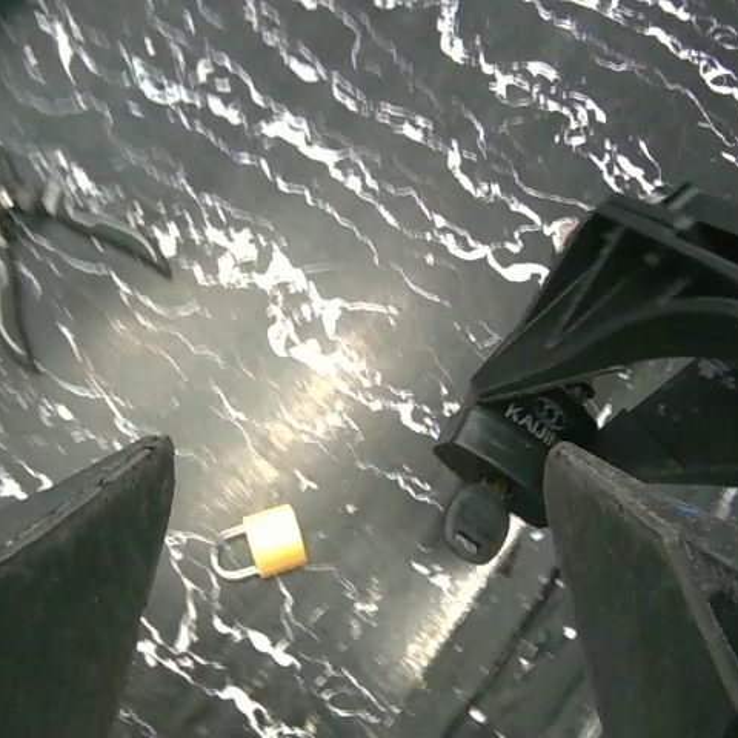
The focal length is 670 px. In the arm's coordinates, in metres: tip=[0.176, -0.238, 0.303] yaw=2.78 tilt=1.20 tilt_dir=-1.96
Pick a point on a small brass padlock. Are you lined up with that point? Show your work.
Small brass padlock: at (265, 543)
Going straight down, the gripper lands at: (329, 545)
Gap right in the picture ≈ -0.040 m
Gap up in the picture ≈ 0.000 m
Picture right, in the arm's axes = (cos(yaw), sin(yaw)) = (cos(2.78), sin(2.78)) = (-0.935, 0.354)
Picture up, in the arm's axes = (-sin(yaw), cos(yaw)) = (-0.354, -0.935)
Move = gap right × picture right + gap up × picture up = -0.040 × (-0.935, 0.354) + 0.000 × (-0.354, -0.935) = (0.037, -0.014) m
New position = tip + move = (0.176, -0.238) + (0.037, -0.014) = (0.213, -0.252) m
Distance to move = √(0.037² + (-0.014)²) = 0.040 m
Lined up (within 0.02 m)? 0.040 ≥ 0.02, so no
